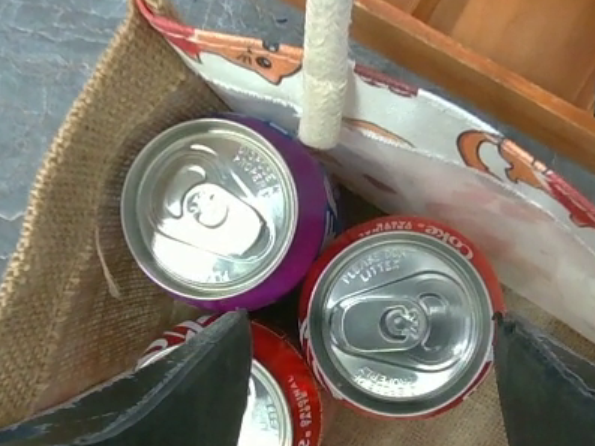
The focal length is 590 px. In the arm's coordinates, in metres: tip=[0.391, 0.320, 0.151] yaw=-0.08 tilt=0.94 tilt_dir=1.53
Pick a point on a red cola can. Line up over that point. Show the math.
Red cola can: pixel (402, 298)
Spot straight below the gripper: (374, 328)
Offset right in the picture ≈ 0.007 m
Offset up in the picture ≈ 0.009 m
Picture right, in the arm's axes = (cos(yaw), sin(yaw)) = (cos(-0.08), sin(-0.08)) = (0.997, -0.080)
Picture up, in the arm's axes = (-sin(yaw), cos(yaw)) = (0.080, 0.997)
Move = offset right * picture right + offset up * picture up = 0.007 * (0.997, -0.080) + 0.009 * (0.080, 0.997) = (0.008, 0.008) m
Goal = tip + move = (0.391, 0.320) + (0.008, 0.008) = (0.399, 0.328) m
Distance to move = sqrt(0.008^2 + 0.008^2) = 0.011 m
Lined up before the move (within 0.02 m)? 0.011 < 0.02, so yes
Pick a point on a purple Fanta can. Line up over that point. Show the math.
Purple Fanta can: pixel (230, 211)
Spot straight below the gripper: (374, 328)
Offset right in the picture ≈ -0.042 m
Offset up in the picture ≈ 0.034 m
Picture right, in the arm's axes = (cos(yaw), sin(yaw)) = (cos(-0.08), sin(-0.08)) = (0.997, -0.080)
Picture up, in the arm's axes = (-sin(yaw), cos(yaw)) = (0.080, 0.997)
Move = offset right * picture right + offset up * picture up = -0.042 * (0.997, -0.080) + 0.034 * (0.080, 0.997) = (-0.039, 0.037) m
Goal = tip + move = (0.391, 0.320) + (-0.039, 0.037) = (0.352, 0.357) m
Distance to move = sqrt((-0.039)^2 + 0.037^2) = 0.054 m
Lined up before the move (within 0.02 m)? 0.054 >= 0.02, so no
